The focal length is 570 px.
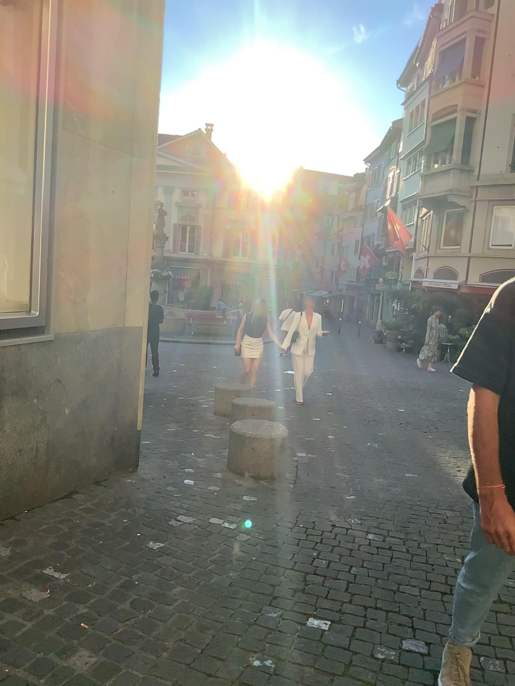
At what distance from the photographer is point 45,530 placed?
119 inches

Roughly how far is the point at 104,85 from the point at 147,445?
2.79m

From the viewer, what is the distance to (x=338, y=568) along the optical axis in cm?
303

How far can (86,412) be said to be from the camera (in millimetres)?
3801

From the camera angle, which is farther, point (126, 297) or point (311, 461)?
point (311, 461)

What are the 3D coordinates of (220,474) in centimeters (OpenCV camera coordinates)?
(-28, 106, 436)

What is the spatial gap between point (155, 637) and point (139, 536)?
3.00 ft

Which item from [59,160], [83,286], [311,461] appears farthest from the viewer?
[311,461]

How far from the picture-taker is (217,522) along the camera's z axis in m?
3.46

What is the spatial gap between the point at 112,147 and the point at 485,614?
10.9ft

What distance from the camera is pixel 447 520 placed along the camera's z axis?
386cm

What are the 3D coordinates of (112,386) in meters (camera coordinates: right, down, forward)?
(-1.03, 0.36, 4.08)

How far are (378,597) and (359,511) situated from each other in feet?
3.80

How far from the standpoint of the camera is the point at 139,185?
13.4ft

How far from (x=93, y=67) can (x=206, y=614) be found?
3.12 meters

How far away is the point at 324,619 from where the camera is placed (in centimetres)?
252

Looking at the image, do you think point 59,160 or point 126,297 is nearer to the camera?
point 59,160

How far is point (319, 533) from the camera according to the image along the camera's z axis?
348 centimetres

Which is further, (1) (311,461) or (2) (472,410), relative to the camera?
(1) (311,461)

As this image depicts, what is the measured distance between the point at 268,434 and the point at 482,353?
306 centimetres

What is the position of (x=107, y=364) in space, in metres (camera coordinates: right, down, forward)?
(-1.05, 0.20, 4.01)

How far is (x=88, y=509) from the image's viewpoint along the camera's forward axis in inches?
133

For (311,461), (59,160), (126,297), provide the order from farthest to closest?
(311,461) > (126,297) > (59,160)
